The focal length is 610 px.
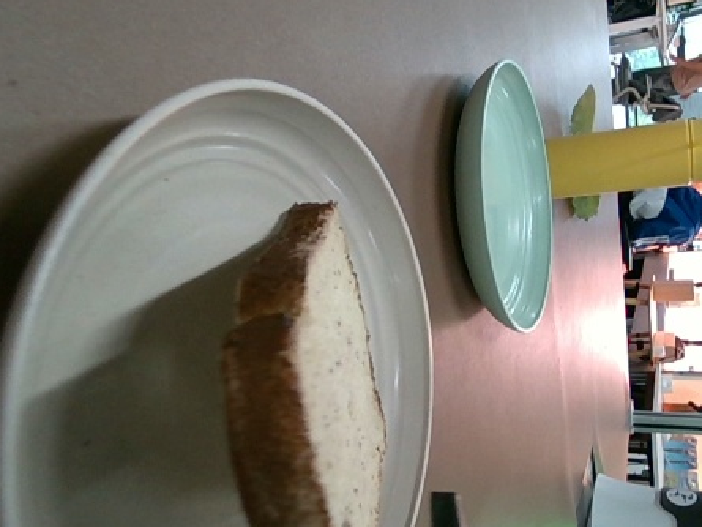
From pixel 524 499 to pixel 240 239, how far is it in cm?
43.5

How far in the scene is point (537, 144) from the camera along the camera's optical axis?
0.521m

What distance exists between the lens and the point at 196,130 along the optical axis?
0.590 feet

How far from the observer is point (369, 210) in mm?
259

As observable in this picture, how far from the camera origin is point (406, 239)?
0.270 m

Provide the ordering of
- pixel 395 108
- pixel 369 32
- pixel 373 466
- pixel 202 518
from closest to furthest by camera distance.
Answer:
pixel 373 466, pixel 202 518, pixel 369 32, pixel 395 108

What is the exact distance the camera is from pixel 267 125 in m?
0.207

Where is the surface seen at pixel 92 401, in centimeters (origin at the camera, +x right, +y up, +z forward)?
(-6.2, -3.3, 15.0)

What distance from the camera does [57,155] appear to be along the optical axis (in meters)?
0.159

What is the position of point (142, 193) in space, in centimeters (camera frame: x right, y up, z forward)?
(-5.4, 1.8, 16.7)

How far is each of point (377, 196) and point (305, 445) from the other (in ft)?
0.561

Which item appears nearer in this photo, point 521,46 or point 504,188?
point 504,188

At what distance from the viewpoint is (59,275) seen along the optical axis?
5.53 inches

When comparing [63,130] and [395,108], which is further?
[395,108]

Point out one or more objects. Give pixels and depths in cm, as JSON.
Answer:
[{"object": "slice", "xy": [311, 431], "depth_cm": 9.8}]

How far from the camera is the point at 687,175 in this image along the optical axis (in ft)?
1.904

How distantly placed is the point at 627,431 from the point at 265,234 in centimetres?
135.7

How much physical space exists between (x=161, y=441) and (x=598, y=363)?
3.047 ft
